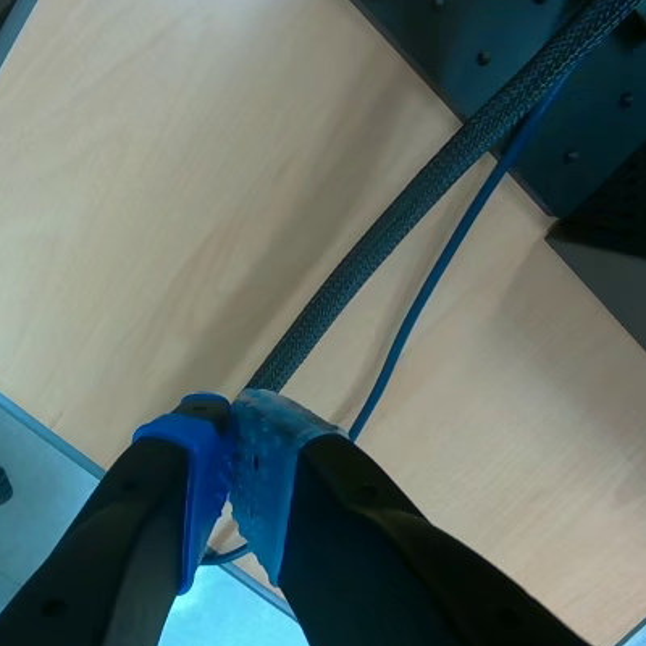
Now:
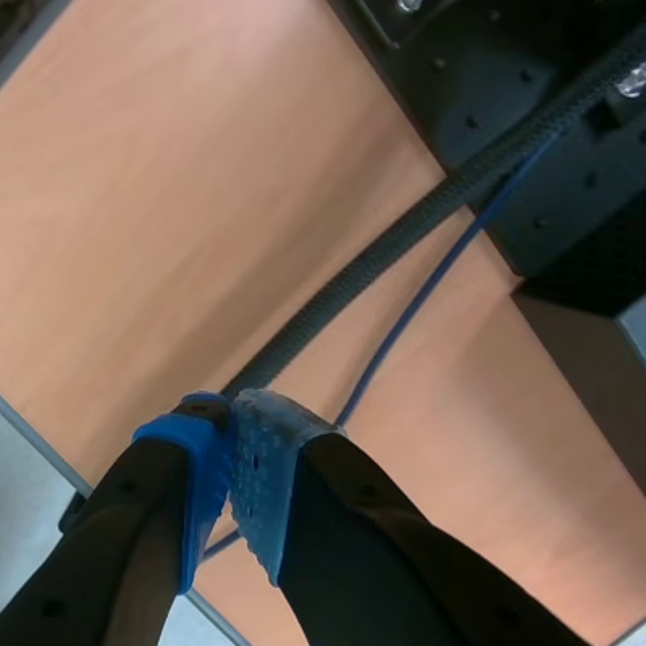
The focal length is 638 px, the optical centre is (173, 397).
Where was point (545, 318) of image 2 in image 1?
[585, 262]
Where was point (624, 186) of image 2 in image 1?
out of view
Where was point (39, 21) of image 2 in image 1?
[6, 30]
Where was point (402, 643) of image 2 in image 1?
on the gripper
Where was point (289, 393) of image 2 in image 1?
[319, 372]
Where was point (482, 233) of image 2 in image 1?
[506, 176]
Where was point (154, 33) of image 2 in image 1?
[126, 21]
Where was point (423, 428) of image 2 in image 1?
[465, 389]
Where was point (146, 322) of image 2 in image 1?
[162, 321]
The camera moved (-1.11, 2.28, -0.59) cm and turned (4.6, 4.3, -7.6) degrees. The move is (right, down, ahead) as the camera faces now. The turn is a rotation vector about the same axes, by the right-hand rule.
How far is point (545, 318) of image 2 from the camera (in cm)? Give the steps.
In image 1: (585, 262)
Lens distortion: too large to triangulate
Depth by eye ≈ 29.6 cm
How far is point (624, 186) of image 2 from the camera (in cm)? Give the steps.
In image 1: out of view, so can't triangulate
Depth by eye ≈ 29.3 cm
